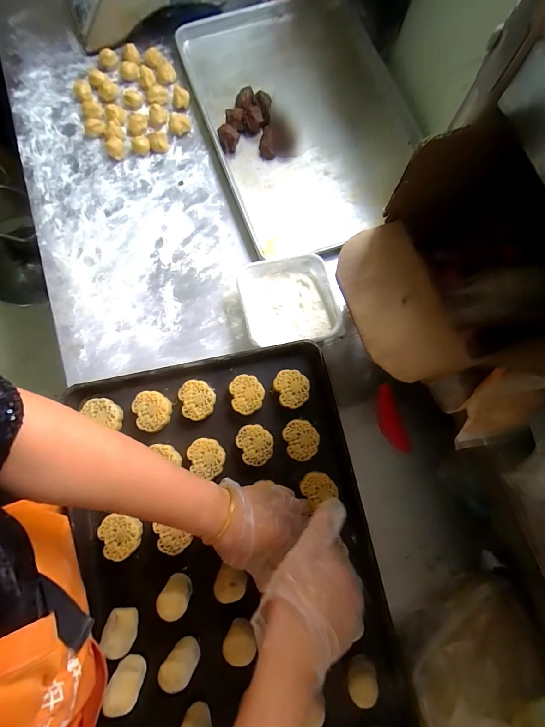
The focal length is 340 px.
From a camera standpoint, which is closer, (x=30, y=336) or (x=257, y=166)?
(x=257, y=166)

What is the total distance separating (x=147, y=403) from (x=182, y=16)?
0.810 meters

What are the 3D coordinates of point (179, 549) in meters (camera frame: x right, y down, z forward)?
(-0.129, 0.259, 0.477)

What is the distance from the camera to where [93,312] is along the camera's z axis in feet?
2.040

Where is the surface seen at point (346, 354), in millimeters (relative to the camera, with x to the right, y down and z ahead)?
(132, -16, 611)

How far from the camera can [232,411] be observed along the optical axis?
0.534 metres

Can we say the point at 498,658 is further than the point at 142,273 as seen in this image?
No

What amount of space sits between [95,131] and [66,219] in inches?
7.82

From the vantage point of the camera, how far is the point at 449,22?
2.098 feet

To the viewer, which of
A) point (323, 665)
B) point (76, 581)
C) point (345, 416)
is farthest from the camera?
point (345, 416)

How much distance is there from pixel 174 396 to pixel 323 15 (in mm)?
862

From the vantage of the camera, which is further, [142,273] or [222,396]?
[142,273]

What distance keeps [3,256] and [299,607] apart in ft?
5.778

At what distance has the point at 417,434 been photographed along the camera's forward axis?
0.580m

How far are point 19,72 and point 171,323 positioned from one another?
68.0 cm

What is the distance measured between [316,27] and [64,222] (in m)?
0.680

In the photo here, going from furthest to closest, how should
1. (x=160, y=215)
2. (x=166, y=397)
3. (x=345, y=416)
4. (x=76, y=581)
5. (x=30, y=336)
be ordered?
(x=30, y=336), (x=160, y=215), (x=345, y=416), (x=166, y=397), (x=76, y=581)

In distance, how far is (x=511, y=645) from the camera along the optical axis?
1.410 ft

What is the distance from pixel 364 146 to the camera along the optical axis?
2.740 ft

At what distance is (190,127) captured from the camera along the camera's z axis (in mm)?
699

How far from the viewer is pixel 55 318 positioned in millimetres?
623

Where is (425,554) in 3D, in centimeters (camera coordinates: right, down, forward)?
(24.3, 30.3, 54.4)

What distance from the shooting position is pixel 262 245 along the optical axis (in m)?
0.640
